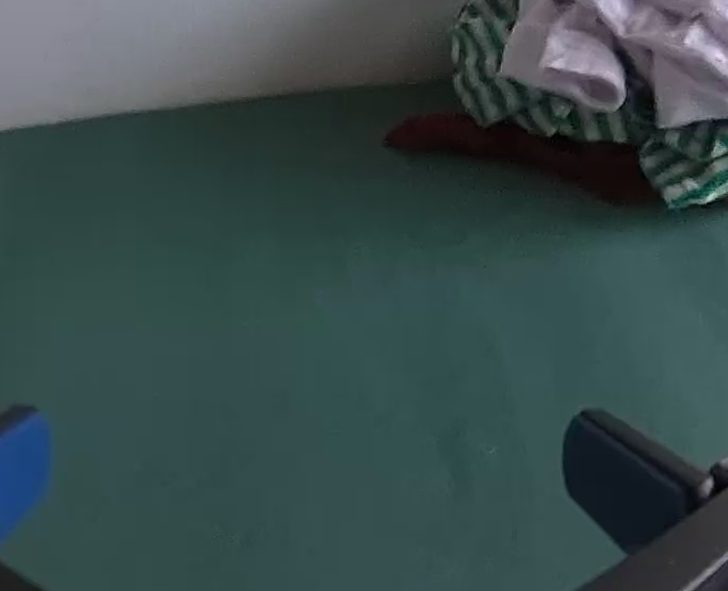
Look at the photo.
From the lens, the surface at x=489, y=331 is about 48.1 centimetres away.
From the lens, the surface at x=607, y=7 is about 54.1 centimetres away.
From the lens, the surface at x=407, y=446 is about 42.1 centimetres away.
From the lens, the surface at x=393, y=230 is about 56.0 centimetres away.
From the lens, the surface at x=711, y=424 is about 41.3 centimetres away.
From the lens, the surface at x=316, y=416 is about 43.9 centimetres away.
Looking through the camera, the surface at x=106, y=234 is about 57.1 centimetres away.
